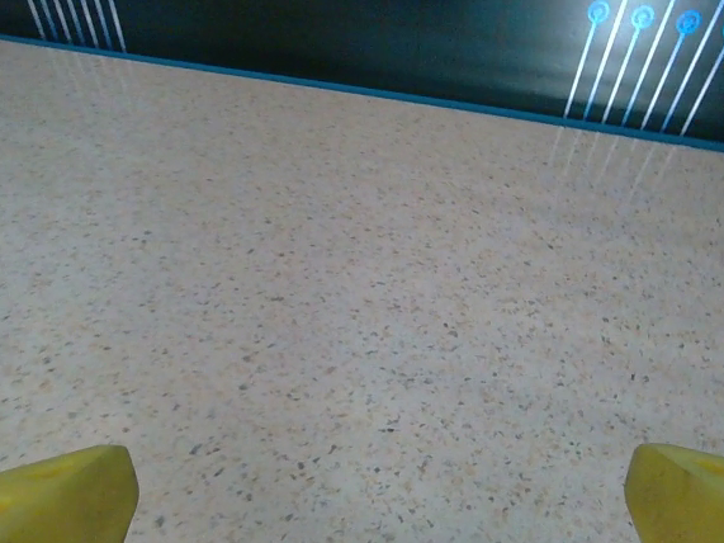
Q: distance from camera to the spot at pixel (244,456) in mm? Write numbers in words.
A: Two hundred fifteen millimetres.
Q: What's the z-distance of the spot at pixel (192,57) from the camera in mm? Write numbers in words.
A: Five hundred seventy-five millimetres.
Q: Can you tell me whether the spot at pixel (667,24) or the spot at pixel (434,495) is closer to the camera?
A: The spot at pixel (434,495).
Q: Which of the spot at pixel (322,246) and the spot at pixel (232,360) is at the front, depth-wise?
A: The spot at pixel (232,360).
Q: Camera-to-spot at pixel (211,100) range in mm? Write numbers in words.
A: Four hundred seventy-six millimetres.
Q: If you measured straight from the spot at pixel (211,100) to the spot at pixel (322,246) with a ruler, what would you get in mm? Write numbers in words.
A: Two hundred forty-two millimetres.
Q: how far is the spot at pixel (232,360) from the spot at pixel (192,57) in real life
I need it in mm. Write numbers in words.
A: Four hundred fifty-two millimetres.
